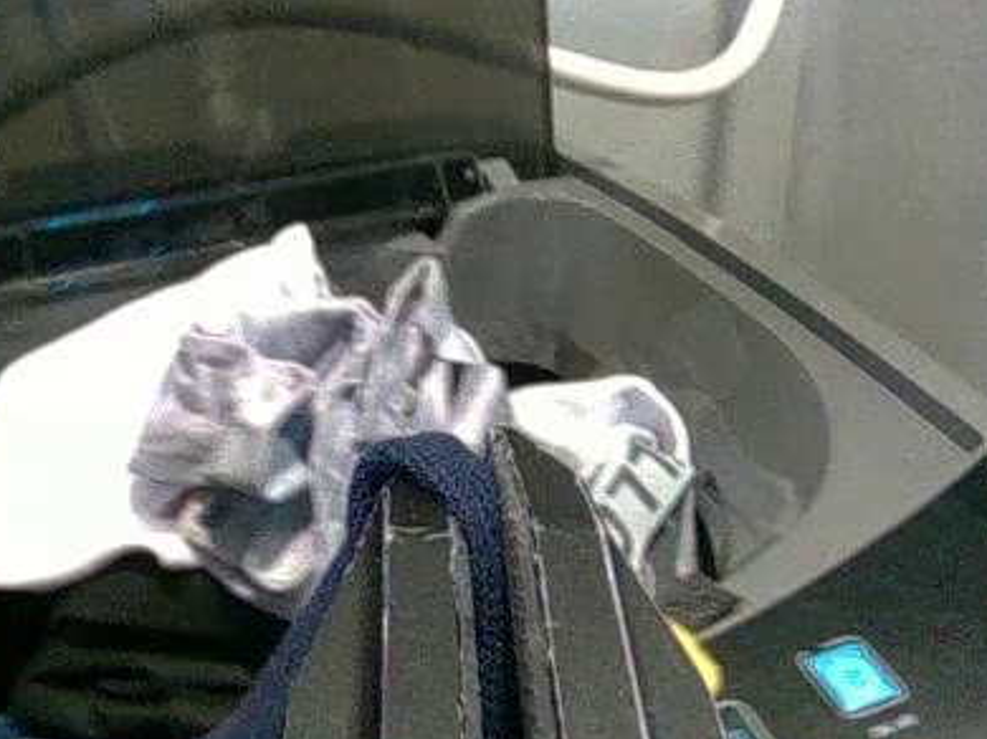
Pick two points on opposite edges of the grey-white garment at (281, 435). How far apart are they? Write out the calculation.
Real size ~ 13.9 cm
Endpoints: (175, 528), (446, 293)
Size in the image = sqrt((446 - 175)**2 + (528 - 293)**2) = 359 px
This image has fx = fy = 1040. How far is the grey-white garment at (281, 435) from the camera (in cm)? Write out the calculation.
Depth = focal length * real size / size in the image = 1040 * 13.9 / 359 = 40.3 cm
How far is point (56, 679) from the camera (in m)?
0.39
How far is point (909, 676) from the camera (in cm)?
24.4
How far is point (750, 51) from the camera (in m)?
0.61
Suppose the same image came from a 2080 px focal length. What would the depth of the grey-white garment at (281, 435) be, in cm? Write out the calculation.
Depth = focal length * real size / size in the image = 2080 * 13.9 / 359 = 80.5 cm
